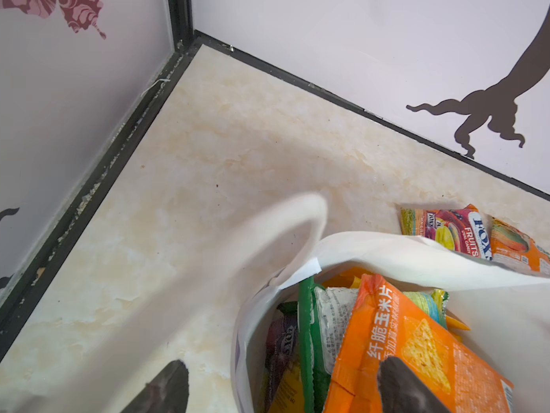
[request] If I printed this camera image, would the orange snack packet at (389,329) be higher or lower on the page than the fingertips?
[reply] higher
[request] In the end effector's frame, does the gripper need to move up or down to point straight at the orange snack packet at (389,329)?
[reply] down
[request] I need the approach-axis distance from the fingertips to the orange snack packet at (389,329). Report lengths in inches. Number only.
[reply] 2.4
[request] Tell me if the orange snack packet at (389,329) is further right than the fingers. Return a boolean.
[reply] true
